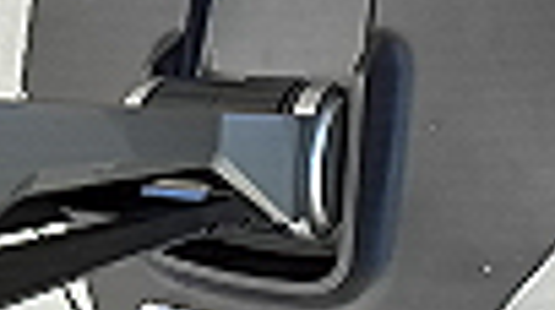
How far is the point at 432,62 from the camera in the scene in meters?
0.384

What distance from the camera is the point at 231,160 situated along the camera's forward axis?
288 mm

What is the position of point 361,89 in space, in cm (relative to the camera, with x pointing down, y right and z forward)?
(-4.9, 6.3, 36.4)

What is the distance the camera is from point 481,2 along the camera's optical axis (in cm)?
37.5

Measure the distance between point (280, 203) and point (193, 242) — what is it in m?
0.197

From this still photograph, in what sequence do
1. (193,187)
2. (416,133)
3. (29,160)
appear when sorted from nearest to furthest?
(29,160), (193,187), (416,133)

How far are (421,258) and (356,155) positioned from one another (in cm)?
9.7

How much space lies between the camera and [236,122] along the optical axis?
0.948 ft

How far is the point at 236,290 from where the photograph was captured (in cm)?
45.3

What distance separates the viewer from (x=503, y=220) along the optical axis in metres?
0.353

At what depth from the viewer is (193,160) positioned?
0.857ft

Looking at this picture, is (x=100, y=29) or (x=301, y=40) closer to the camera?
(x=301, y=40)

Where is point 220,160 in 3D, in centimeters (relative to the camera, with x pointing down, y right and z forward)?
(0.3, -3.2, 28.1)

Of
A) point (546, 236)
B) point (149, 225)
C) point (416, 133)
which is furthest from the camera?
point (416, 133)

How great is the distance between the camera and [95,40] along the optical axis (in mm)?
553

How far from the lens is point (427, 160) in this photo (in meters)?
0.376

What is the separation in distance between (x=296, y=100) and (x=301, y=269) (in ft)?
0.484

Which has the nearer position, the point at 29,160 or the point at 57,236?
the point at 29,160

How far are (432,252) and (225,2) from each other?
0.329m

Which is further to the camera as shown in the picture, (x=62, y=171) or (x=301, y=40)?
(x=301, y=40)

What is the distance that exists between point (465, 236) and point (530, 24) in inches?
6.68

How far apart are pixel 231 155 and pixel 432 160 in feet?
0.561

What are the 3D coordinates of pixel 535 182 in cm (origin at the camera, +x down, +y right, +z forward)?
(2.0, 19.0, 34.7)
